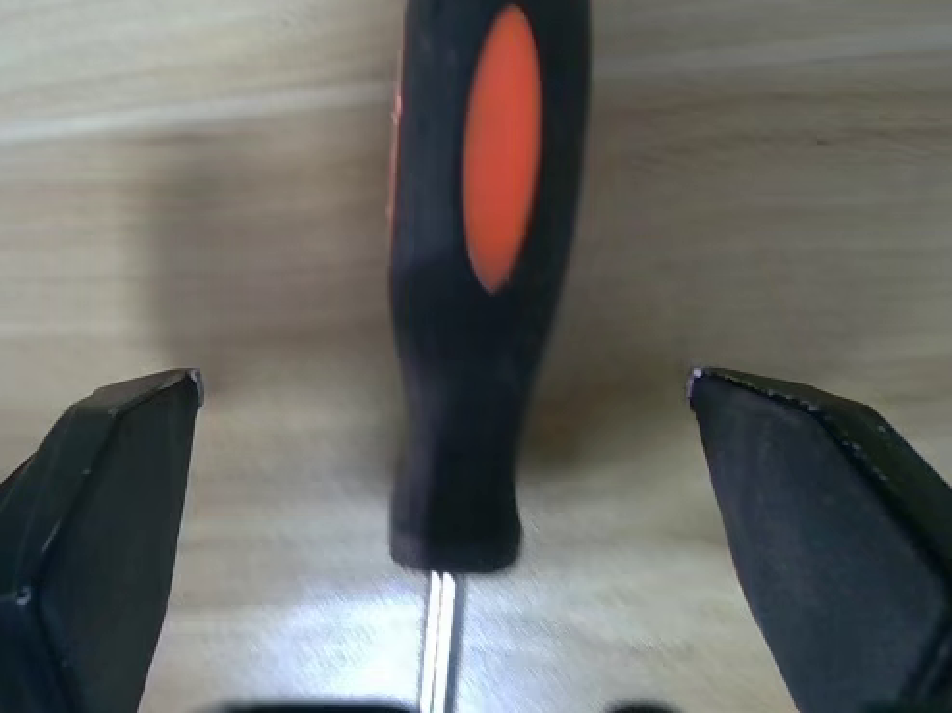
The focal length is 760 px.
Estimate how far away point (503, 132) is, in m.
0.089
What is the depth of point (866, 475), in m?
0.070
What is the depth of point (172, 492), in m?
0.092
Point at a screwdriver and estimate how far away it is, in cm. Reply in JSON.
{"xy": [494, 68], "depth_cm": 8.8}
